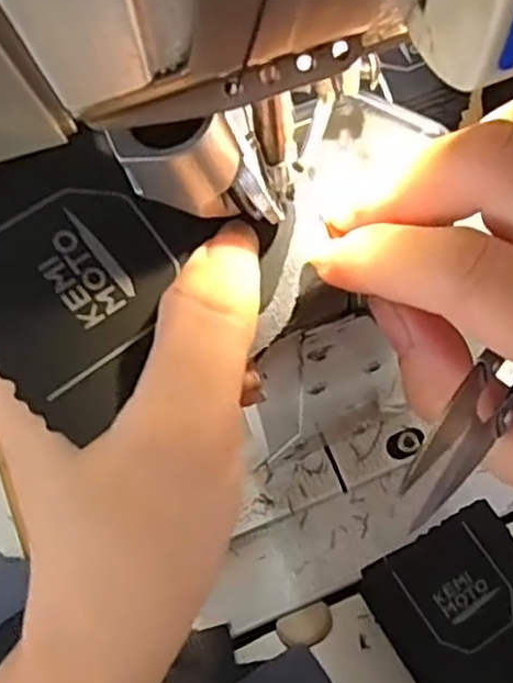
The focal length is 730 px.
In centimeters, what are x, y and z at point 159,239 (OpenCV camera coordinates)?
(-2.2, -2.3, 17.5)

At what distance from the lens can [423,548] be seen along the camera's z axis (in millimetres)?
284

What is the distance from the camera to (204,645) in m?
0.306

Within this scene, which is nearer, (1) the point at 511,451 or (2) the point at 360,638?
(1) the point at 511,451

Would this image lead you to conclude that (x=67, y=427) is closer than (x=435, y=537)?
Yes

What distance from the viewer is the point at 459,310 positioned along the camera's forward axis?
142mm

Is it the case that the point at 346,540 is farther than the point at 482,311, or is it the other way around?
the point at 346,540

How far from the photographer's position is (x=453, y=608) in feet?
0.894

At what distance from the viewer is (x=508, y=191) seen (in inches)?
5.52

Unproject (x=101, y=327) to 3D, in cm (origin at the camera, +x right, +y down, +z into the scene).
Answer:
(-3.4, -0.3, 16.8)

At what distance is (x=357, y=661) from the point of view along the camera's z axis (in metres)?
0.305

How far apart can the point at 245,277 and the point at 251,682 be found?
201 mm

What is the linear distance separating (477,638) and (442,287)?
0.182m

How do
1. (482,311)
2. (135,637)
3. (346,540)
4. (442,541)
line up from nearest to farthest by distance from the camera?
(482,311)
(135,637)
(442,541)
(346,540)

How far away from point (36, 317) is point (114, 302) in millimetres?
17

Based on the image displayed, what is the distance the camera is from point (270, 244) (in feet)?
0.597

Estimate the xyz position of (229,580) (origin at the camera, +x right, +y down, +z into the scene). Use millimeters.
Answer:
(-12, 106, 323)

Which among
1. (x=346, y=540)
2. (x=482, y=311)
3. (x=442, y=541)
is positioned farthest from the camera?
(x=346, y=540)

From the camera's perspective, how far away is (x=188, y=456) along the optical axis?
0.503 feet

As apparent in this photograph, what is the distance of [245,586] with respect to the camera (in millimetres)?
322

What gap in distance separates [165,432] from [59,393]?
0.025 m

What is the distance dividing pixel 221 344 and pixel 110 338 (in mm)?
29

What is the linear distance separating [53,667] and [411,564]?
15.6 cm
